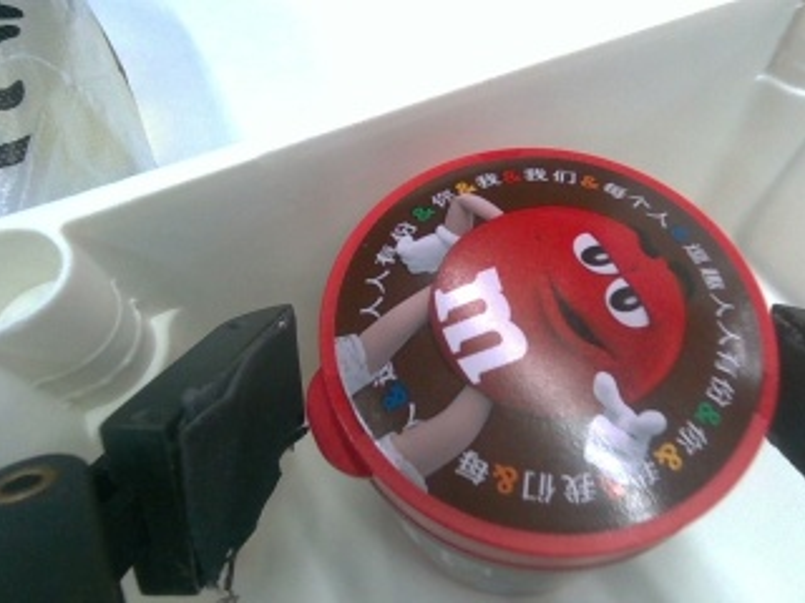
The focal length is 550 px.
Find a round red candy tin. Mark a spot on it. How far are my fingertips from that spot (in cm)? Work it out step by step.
Where the fingertips would meet: pixel (525, 332), depth ≈ 11.2 cm
Round red candy tin: pixel (544, 383), depth ≈ 6.9 cm
Forward = object depth - fingertip depth = 6.9 - 11.2 = -4.3 cm
Right of the fingertips ≈ -0.1 cm
Down from the fingertips ≈ 0.4 cm
Straight-line distance = sqrt(forward^2 + right^2 + down^2) = sqrt((-4.3)^2 + (-0.1)^2 + 0.4^2) = 4.3 cm
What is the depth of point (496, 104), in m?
0.100
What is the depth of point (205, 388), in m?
0.065
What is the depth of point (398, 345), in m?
0.072
